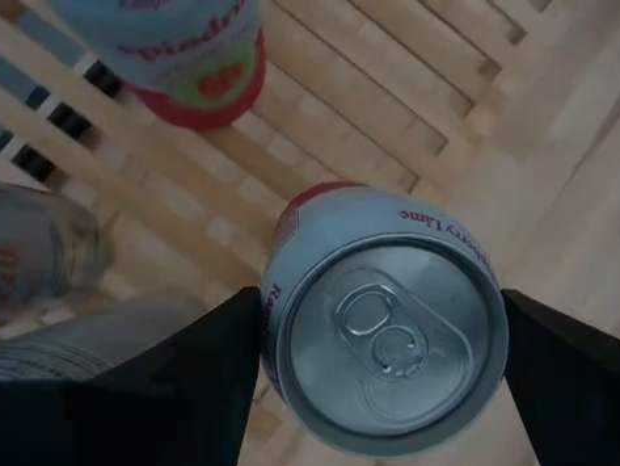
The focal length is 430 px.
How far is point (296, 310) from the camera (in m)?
0.089
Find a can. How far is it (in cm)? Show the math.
Location: (384, 355)
Edge pixels: (263, 294), (507, 357)
Span in pixels = sqrt((507 - 263)^2 + (357 - 294)^2) = 252 px
Real span ≈ 5.7 cm
Depth = focal length * real span / span in pixels = 430 * 5.7 / 252 = 9.7 cm
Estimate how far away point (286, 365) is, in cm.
9.1
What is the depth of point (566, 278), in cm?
42.4
